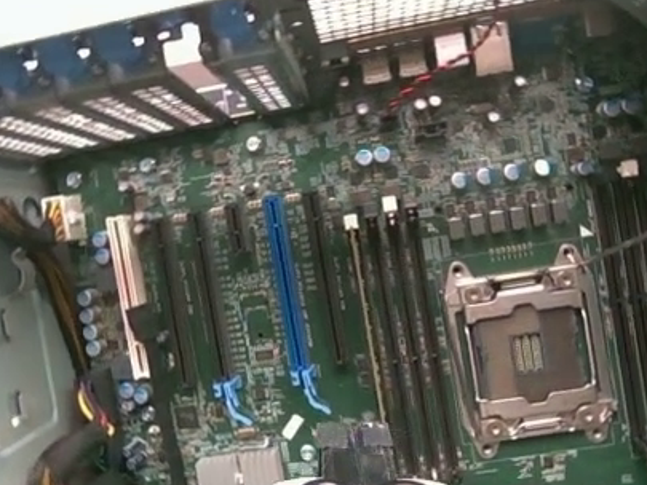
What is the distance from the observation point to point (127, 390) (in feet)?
1.096

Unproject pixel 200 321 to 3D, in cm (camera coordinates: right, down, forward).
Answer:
(-6.6, 4.2, 33.8)

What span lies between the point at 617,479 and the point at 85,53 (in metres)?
0.318

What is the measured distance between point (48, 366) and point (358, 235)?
0.172m

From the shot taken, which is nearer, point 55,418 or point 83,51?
point 83,51

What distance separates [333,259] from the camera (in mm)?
330

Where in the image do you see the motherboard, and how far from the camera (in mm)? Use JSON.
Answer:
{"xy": [291, 174], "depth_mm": 331}

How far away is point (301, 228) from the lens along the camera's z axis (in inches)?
13.04

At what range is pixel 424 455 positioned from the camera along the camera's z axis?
0.325 meters

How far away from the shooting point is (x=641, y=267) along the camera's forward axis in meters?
0.317

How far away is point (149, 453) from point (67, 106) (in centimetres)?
19.6

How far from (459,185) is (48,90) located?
7.54 inches

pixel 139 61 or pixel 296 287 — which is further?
pixel 296 287

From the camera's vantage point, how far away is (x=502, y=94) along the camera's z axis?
1.053 ft

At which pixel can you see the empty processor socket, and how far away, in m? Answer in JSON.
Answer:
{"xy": [521, 342], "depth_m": 0.321}

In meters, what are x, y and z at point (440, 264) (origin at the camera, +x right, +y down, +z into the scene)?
(0.060, 0.011, 0.326)

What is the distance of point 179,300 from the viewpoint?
33.1cm

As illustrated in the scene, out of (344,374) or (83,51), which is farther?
(344,374)

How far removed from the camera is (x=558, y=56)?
1.046 feet
